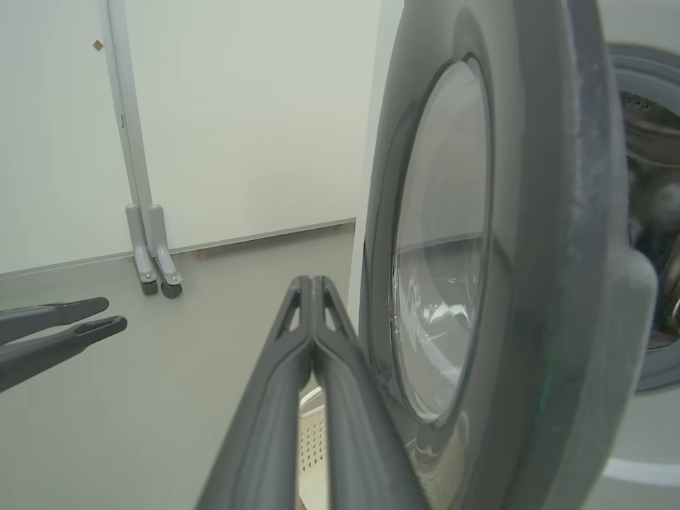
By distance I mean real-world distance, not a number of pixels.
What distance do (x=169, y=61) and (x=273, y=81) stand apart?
273mm

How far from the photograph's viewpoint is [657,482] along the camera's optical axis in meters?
0.321

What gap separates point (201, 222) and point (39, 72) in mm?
532

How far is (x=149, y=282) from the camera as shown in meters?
0.948

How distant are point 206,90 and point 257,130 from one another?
17.0 cm

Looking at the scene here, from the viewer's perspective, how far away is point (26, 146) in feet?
2.637

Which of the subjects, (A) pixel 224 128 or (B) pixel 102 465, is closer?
(B) pixel 102 465

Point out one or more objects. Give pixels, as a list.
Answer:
- door (448, 248)

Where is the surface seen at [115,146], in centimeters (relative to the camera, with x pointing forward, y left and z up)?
(90.0, 61.3, 29.9)

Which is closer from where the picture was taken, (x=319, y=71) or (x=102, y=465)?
(x=102, y=465)

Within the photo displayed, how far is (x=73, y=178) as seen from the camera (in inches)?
34.57

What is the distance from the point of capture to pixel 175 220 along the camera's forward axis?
1.010 metres

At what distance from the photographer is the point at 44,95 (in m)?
0.792

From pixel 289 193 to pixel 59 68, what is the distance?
2.219 ft

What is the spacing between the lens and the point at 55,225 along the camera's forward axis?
890mm

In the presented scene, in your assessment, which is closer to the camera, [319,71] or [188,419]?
[188,419]

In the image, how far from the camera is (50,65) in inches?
30.71

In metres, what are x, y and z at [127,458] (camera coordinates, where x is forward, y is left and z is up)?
(0.567, 0.390, -0.377)
